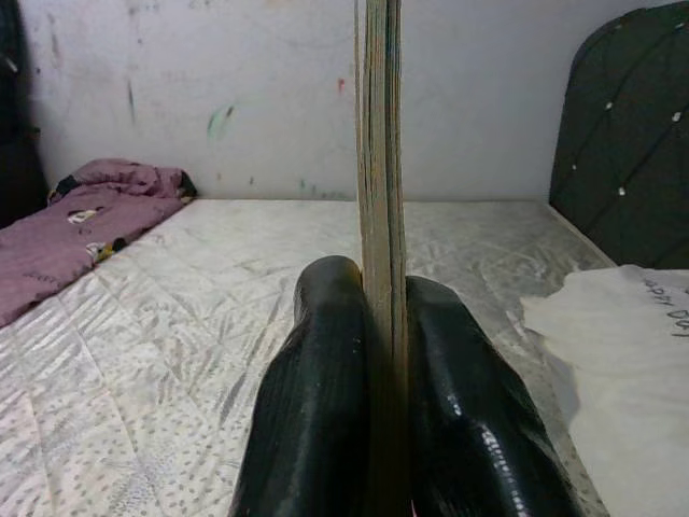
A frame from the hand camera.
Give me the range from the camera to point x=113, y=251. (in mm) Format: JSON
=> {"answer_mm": 1200}
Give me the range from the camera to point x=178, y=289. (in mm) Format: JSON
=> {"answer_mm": 998}
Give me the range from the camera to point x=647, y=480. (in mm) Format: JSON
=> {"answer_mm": 438}
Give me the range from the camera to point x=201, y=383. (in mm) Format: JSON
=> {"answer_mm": 715}
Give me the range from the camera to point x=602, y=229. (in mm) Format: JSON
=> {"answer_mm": 1129}
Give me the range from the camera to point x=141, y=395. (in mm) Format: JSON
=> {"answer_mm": 693}
